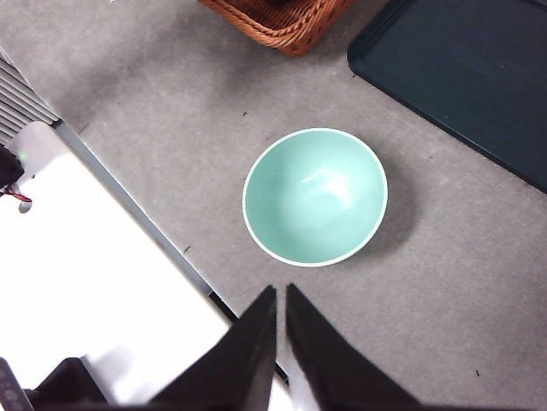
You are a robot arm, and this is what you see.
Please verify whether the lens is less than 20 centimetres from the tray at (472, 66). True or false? False
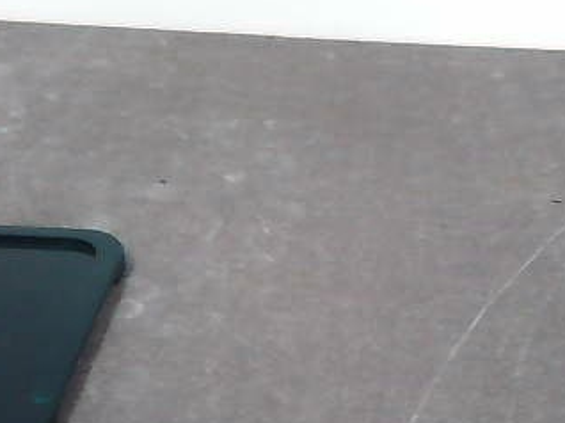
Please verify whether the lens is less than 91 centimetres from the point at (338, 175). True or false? True
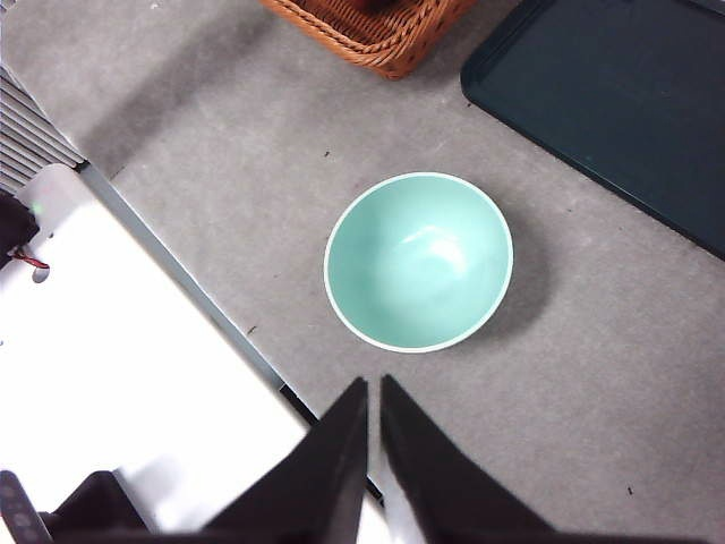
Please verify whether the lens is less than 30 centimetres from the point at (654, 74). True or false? False
